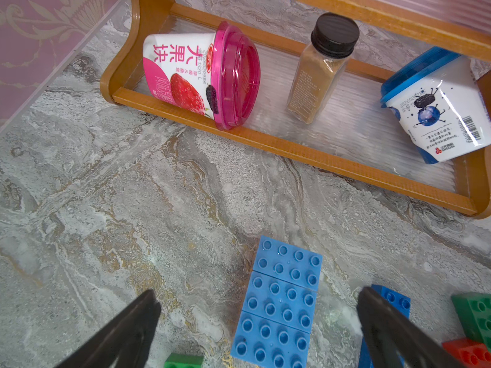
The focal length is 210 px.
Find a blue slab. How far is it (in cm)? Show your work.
Pixel: (286, 262)
Endpoints: (256, 252), (319, 273)
Apparent size = √((319 - 256)² + (273 - 252)²) = 66 px
Real size ≈ 6.3 cm
Depth = focal length × real size / apparent size = 210 × 6.3 / 66 = 20.0 cm
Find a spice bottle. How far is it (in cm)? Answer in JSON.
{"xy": [325, 56], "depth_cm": 19.7}
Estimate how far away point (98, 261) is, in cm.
21.6
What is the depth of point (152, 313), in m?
0.090
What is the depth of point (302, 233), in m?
0.247
